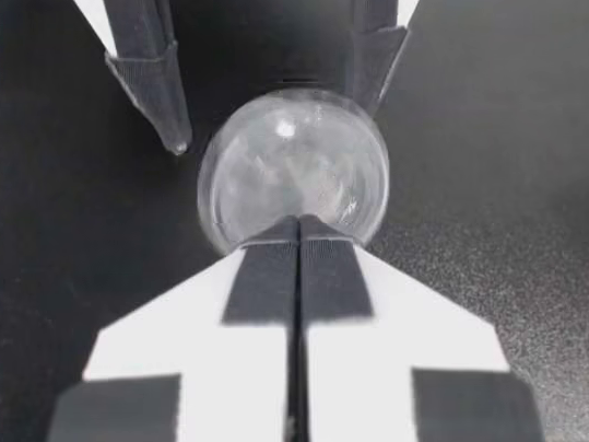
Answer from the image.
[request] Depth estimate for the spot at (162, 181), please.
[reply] 18 centimeters.
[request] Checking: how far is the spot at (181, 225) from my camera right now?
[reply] 18 centimeters.
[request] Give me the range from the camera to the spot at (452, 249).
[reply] 20 centimeters.
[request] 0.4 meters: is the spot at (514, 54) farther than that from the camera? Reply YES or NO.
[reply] NO.
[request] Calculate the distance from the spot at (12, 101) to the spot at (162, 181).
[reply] 4 centimeters.
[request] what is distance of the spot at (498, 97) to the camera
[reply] 21 centimeters.
